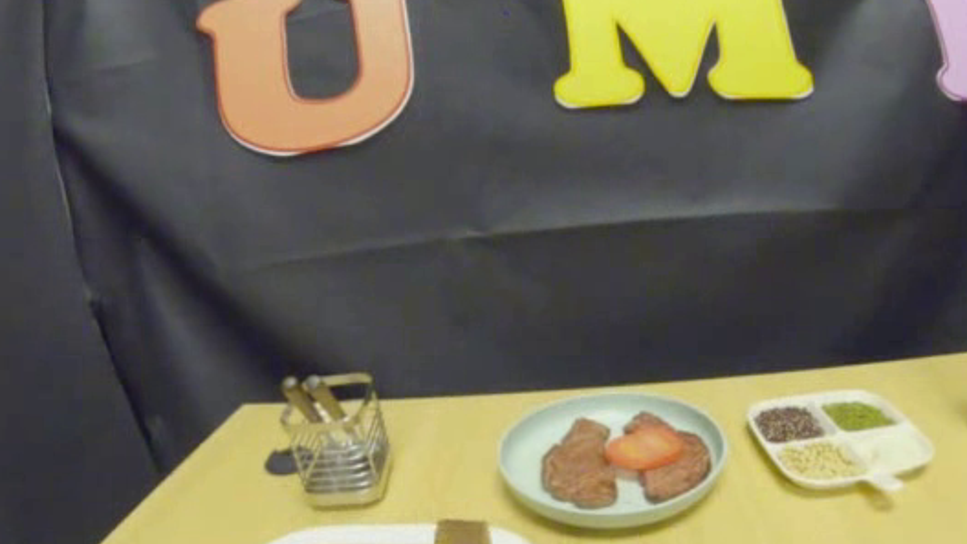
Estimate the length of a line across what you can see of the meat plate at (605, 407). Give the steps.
True size ≈ 20.4 cm
Edges: (500, 459), (726, 459)
Size in pixels = 726 - 500 = 226 px
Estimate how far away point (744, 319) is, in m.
0.77
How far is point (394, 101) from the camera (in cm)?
70.8
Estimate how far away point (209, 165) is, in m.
0.74
